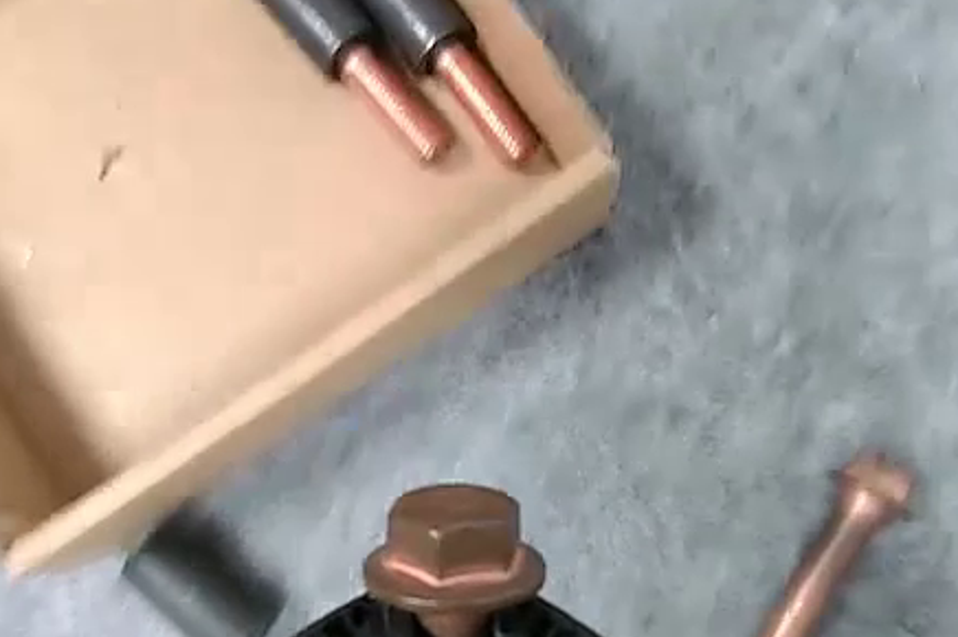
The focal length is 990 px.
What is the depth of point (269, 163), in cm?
25.7
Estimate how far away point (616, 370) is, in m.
0.244
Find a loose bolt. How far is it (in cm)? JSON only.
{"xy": [807, 589], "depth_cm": 23.3}
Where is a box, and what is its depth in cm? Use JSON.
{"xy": [332, 352], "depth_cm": 21.4}
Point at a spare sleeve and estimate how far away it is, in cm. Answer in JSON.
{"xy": [198, 585], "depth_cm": 25.0}
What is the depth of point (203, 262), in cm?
25.9
